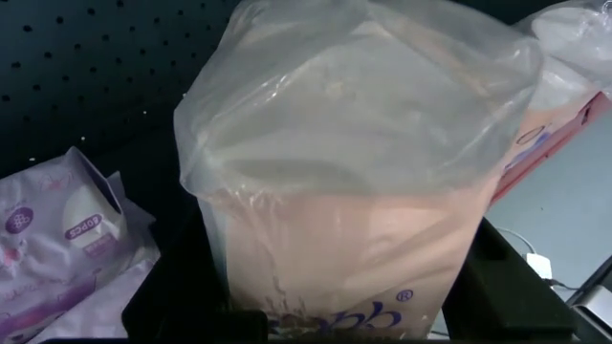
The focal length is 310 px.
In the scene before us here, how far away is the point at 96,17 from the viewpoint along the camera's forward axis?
0.933 feet

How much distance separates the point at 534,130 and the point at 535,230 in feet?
4.763

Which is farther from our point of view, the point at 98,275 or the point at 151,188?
the point at 151,188

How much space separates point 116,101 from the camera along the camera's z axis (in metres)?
0.345

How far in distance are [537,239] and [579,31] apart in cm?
142.3

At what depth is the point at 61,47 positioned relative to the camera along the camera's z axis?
28.4 cm

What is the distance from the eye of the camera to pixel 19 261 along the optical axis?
21.6 cm

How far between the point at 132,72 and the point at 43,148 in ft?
0.408

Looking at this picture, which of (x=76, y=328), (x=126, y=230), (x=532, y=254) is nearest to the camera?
(x=76, y=328)

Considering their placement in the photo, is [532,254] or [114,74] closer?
[114,74]

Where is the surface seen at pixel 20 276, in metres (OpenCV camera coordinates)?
(-0.198, 0.070, 0.215)

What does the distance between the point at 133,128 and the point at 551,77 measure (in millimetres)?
410

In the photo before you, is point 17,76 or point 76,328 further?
point 17,76

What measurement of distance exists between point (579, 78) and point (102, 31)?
1.304 feet

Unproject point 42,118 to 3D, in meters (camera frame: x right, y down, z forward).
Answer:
(-0.264, -0.057, 0.311)

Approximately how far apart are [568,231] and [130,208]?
67.80 inches

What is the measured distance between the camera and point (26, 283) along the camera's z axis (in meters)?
0.217

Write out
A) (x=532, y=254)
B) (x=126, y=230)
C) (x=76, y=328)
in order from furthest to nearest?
(x=532, y=254), (x=126, y=230), (x=76, y=328)

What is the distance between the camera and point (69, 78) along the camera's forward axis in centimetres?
30.4

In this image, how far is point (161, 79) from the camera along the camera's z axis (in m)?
0.360

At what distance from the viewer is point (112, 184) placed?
0.261 meters

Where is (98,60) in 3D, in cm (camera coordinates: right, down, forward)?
(-20.6, -11.5, 30.9)

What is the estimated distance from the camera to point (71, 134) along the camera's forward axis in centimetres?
33.8
